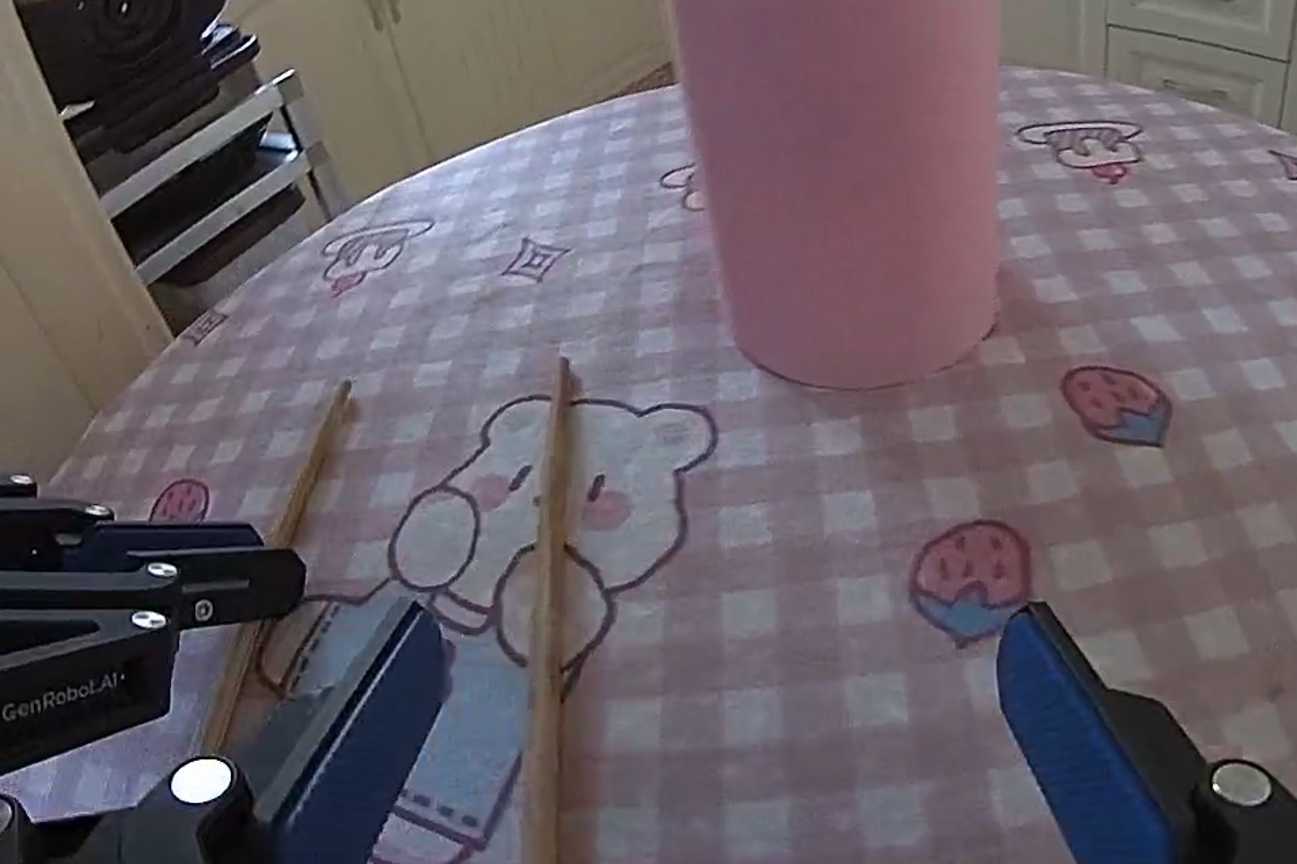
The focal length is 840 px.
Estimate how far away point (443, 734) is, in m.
0.158
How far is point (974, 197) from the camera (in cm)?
19.2
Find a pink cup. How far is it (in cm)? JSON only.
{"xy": [838, 80], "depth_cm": 16.2}
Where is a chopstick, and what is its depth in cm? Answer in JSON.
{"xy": [543, 766], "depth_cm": 15.0}
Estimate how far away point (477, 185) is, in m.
0.352
